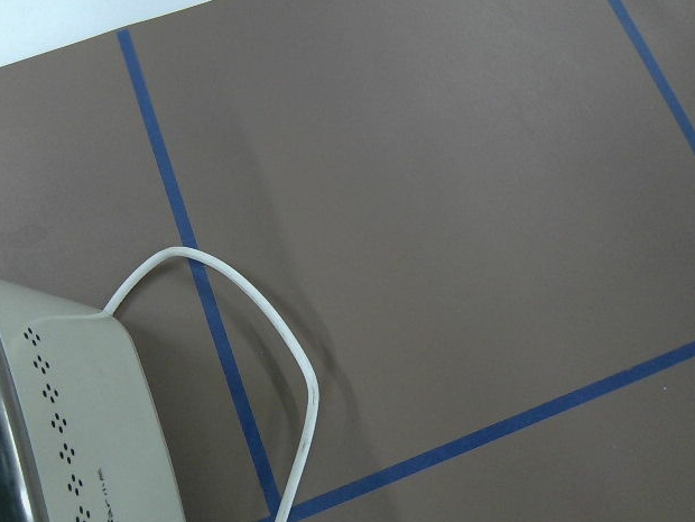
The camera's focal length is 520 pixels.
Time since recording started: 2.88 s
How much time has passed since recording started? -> 2.88 seconds
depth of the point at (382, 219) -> 39.7 centimeters
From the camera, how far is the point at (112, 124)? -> 40.8 centimeters
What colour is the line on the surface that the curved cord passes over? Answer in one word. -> Blue
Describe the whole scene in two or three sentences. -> A pale appliance with rows of small vent holes and a shiny metallic part sits at the lower left, with a white cord curving out of it. It rests on a flat grey-brown surface marked with straight blue lines. A white area is visible in the top left corner.
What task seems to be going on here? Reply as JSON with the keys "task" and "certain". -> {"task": "unclear; possibly handling or viewing a corded appliance", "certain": false}
